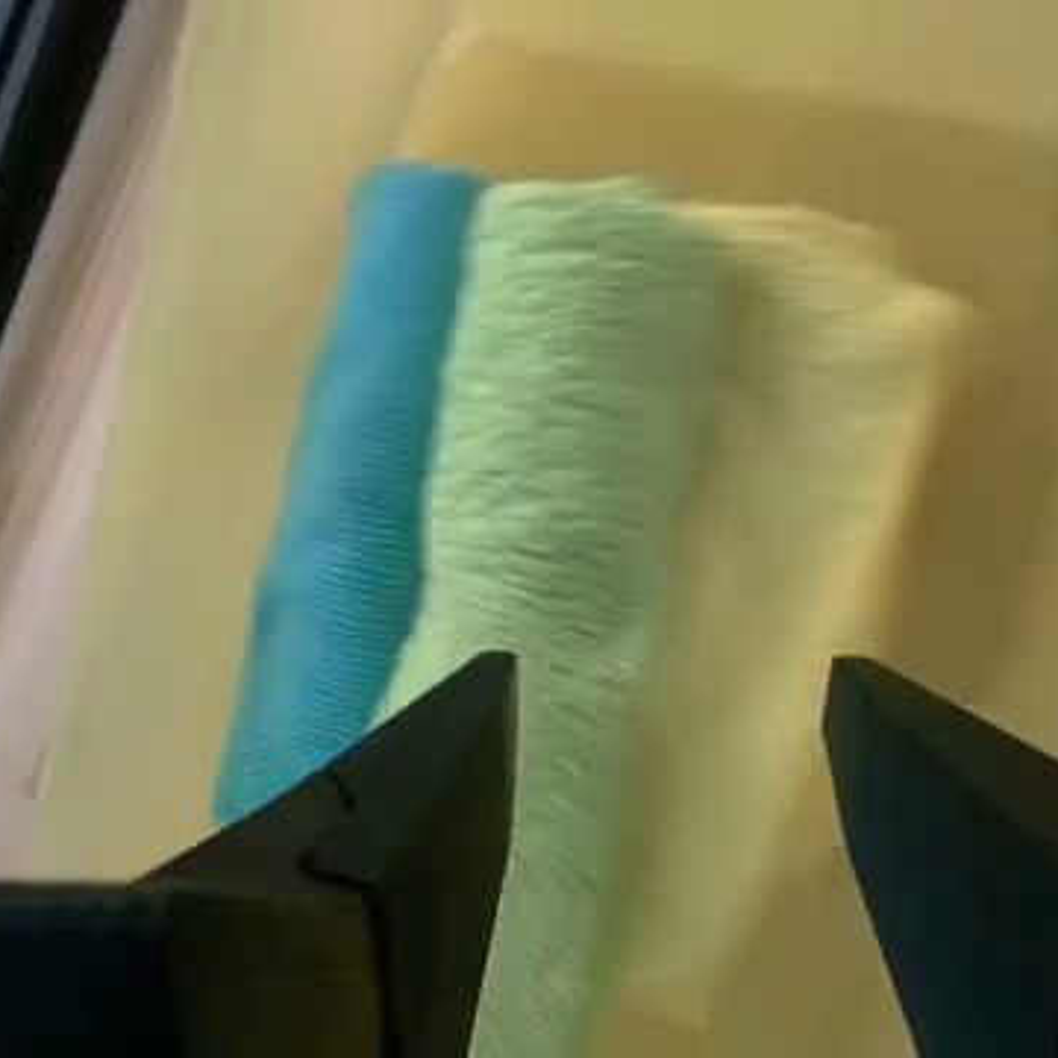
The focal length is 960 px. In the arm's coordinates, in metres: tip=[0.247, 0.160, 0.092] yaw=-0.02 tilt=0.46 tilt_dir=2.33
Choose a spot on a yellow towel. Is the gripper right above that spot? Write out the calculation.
Yellow towel: pixel (836, 442)
Where the gripper would land: (782, 637)
Error right in the image ≈ 0.010 m
Error up in the image ≈ 0.034 m
Image right, in the arm's axes = (cos(yaw), sin(yaw)) = (cos(-0.02), sin(-0.02)) = (1.000, -0.020)
Image up, in the arm's axes = (-sin(yaw), cos(yaw)) = (0.020, 1.000)
Move = error right × image right + error up × image up = 0.010 × (1.000, -0.020) + 0.034 × (0.020, 1.000) = (0.011, 0.034) m
New position = tip + move = (0.247, 0.160) + (0.011, 0.034) = (0.258, 0.194) m
Distance to move = √(0.011² + 0.034²) = 0.036 m
Lined up (within 0.02 m)? 0.036 ≥ 0.02, so no
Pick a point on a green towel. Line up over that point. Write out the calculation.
Green towel: pixel (571, 442)
Where the gripper would land: (782, 637)
Error right in the image ≈ -0.031 m
Error up in the image ≈ 0.033 m
Image right, in the arm's axes = (cos(yaw), sin(yaw)) = (cos(-0.02), sin(-0.02)) = (1.000, -0.020)
Image up, in the arm's axes = (-sin(yaw), cos(yaw)) = (0.020, 1.000)
Move = error right × image right + error up × image up = -0.031 × (1.000, -0.020) + 0.033 × (0.020, 1.000) = (-0.030, 0.034) m
New position = tip + move = (0.247, 0.160) + (-0.030, 0.034) = (0.217, 0.194) m
Distance to move = √((-0.030)² + 0.034²) = 0.045 m
Lined up before the move (within 0.02 m)? 0.045 ≥ 0.02, so no
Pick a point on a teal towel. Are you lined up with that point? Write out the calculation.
Teal towel: pixel (339, 504)
Where the gripper would land: (782, 637)
Error right in the image ≈ -0.084 m
Error up in the image ≈ 0.024 m
Image right, in the arm's axes = (cos(yaw), sin(yaw)) = (cos(-0.02), sin(-0.02)) = (1.000, -0.020)
Image up, in the arm's axes = (-sin(yaw), cos(yaw)) = (0.020, 1.000)
Move = error right × image right + error up × image up = -0.084 × (1.000, -0.020) + 0.024 × (0.020, 1.000) = (-0.084, 0.026) m
New position = tip + move = (0.247, 0.160) + (-0.084, 0.026) = (0.163, 0.186) m
Distance to move = √((-0.084)² + 0.026²) = 0.088 m
Lined up (within 0.02 m)? 0.088 ≥ 0.02, so no
